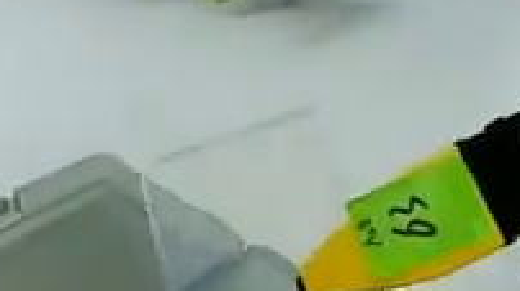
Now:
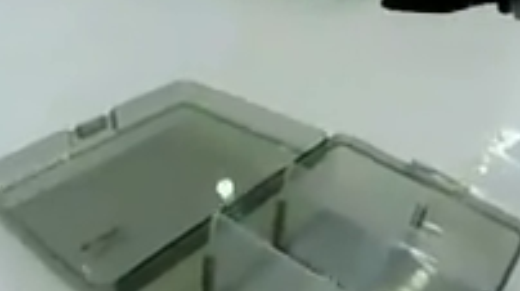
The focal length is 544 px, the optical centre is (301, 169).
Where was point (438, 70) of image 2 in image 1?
[410, 131]
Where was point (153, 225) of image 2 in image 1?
out of view
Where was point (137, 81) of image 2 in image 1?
[68, 139]
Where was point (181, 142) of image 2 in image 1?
[91, 232]
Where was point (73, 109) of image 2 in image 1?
out of view
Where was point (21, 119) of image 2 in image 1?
out of view
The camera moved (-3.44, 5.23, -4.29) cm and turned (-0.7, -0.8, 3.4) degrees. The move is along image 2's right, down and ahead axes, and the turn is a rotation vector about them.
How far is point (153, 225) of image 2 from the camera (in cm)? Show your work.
In image 1: out of view, so can't triangulate
Depth ≈ 24.0 cm
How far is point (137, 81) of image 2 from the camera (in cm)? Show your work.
In image 1: (68, 139)
Lens distortion: too large to triangulate
Depth ≈ 40.5 cm
